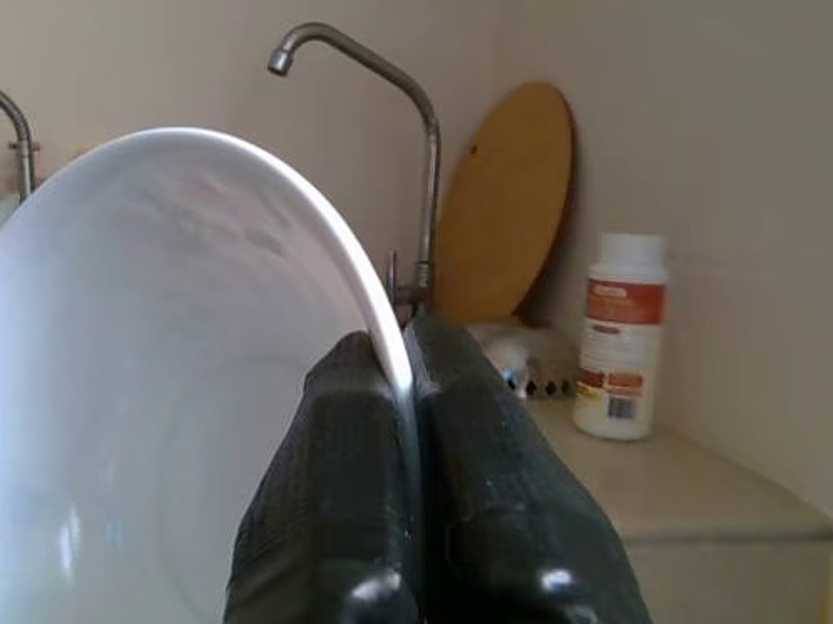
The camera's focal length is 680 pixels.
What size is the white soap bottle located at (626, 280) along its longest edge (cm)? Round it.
I'd say 13 cm.
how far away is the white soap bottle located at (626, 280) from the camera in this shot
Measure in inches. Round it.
Somewhere near 17 in.
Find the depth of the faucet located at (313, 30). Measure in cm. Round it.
It's roughly 70 cm from the lens.
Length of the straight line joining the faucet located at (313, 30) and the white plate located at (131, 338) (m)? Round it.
0.62 m
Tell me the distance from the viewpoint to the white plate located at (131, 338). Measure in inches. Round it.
6 in from the camera.
